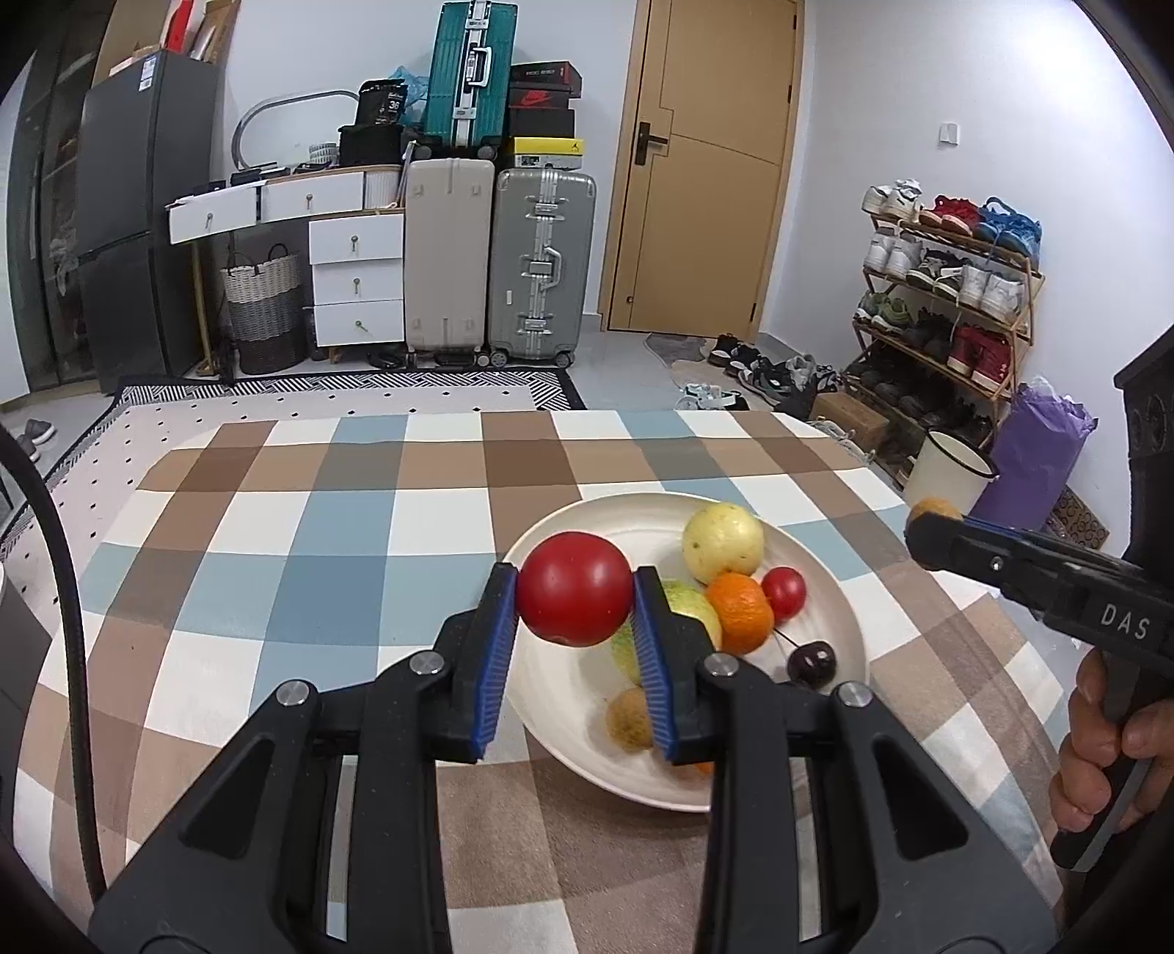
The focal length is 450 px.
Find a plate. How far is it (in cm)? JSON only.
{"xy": [560, 690], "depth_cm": 21.6}
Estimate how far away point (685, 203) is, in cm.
244.8
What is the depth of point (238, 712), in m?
0.16
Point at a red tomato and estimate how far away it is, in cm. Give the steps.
Position in the image: (572, 581)
Endpoints: (564, 644), (586, 533)
Apparent span = sqrt((586 - 564)**2 + (644 - 533)**2) = 113 px
Real span ~ 3.2 cm
Depth = focal length * real span / apparent span = 450 * 3.2 / 113 = 12.7 cm
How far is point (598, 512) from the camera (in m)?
0.31
